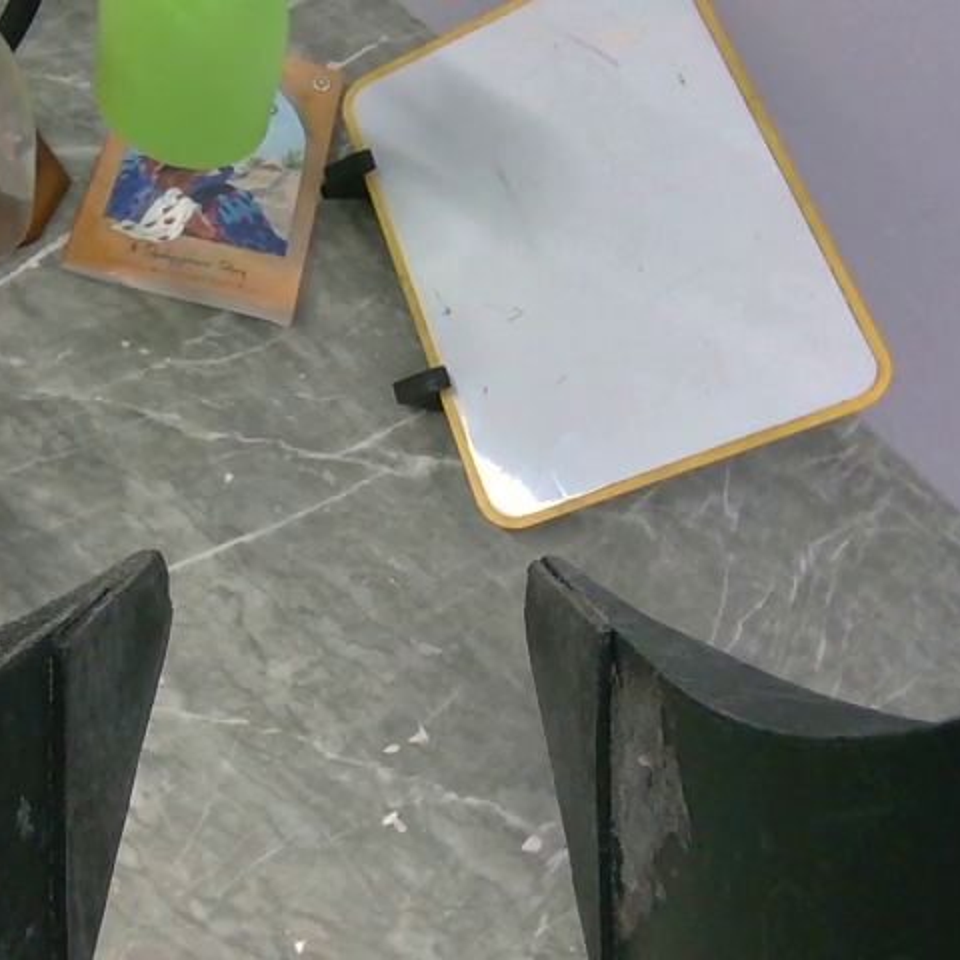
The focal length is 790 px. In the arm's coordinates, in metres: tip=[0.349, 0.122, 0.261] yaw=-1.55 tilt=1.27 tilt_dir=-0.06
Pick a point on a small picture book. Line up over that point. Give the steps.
Small picture book: at (217, 239)
Spot straight below the gripper: (232, 697)
Gap right in the image ≈ -0.028 m
Gap up in the image ≈ 0.254 m
Image right, in the arm's axes = (cos(yaw), sin(yaw)) = (cos(-1.55), sin(-1.55)) = (0.021, -1.000)
Image up, in the arm's axes = (-sin(yaw), cos(yaw)) = (1.000, 0.021)
Move = gap right × image right + gap up × image up = -0.028 × (0.021, -1.000) + 0.254 × (1.000, 0.021) = (0.253, 0.033) m
Target = tip + move = (0.349, 0.122) + (0.253, 0.033) = (0.602, 0.155) m
Distance to move = √(0.253² + 0.033²) = 0.255 m
Lined up before moving (within 0.02 m)? 0.255 ≥ 0.02, so no
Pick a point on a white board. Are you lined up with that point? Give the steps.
White board: at (635, 311)
Spot straight below the gripper: (232, 697)
Gap right in the image ≈ 0.189 m
Gap up in the image ≈ 0.195 m
Image right, in the arm's axes = (cos(yaw), sin(yaw)) = (cos(-1.55), sin(-1.55)) = (0.021, -1.000)
Image up, in the arm's axes = (-sin(yaw), cos(yaw)) = (1.000, 0.021)
Move = gap right × image right + gap up × image up = 0.189 × (0.021, -1.000) + 0.195 × (1.000, 0.021) = (0.199, -0.185) m
Target = tip + move = (0.349, 0.122) + (0.199, -0.185) = (0.548, -0.063) m
Distance to move = √(0.199² + (-0.185)²) = 0.272 m
Lined up (within 0.02 m)? 0.272 ≥ 0.02, so no
